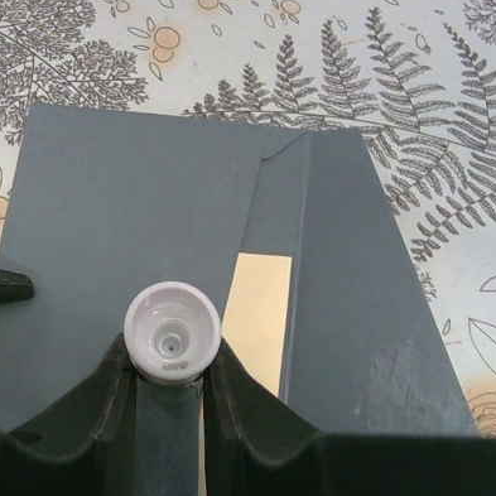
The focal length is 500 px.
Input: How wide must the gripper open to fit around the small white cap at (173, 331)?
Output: 19 millimeters
